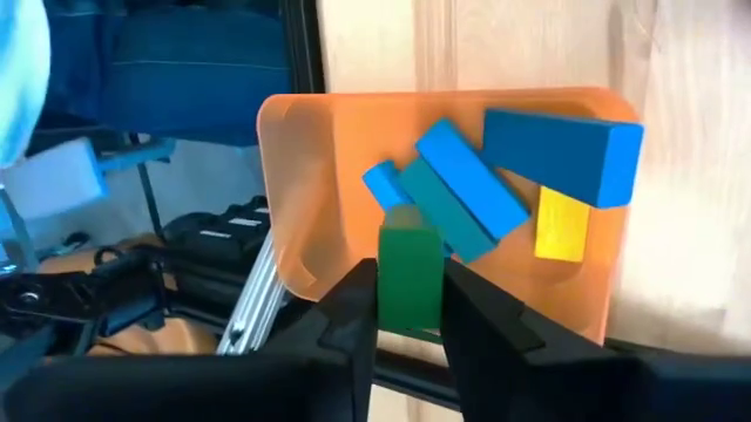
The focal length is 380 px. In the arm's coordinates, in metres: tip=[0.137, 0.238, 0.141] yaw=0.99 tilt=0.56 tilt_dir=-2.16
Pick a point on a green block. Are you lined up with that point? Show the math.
Green block: at (410, 279)
Spot straight below the gripper: (518, 174)
Offset right in the image ≈ 0.008 m (as if seen from straight overhead; perspective puts the point's pixel left of the landing spot)
Offset up in the image ≈ 0.010 m (as if seen from straight overhead; perspective puts the point's pixel below the landing spot)
Image right, in the arm's axes = (cos(yaw), sin(yaw)) = (cos(0.99), sin(0.99)) = (0.549, 0.836)
Image up, in the arm's axes = (-sin(yaw), cos(yaw)) = (-0.836, 0.549)
Move = offset right × image right + offset up × image up = 0.008 × (0.549, 0.836) + 0.010 × (-0.836, 0.549) = (-0.004, 0.012) m
New position = tip + move = (0.137, 0.238) + (-0.004, 0.012) = (0.133, 0.250) m
Distance to move = √((-0.004)² + 0.012²) = 0.013 m
Lined up (within 0.02 m)? 0.013 < 0.02, so yes
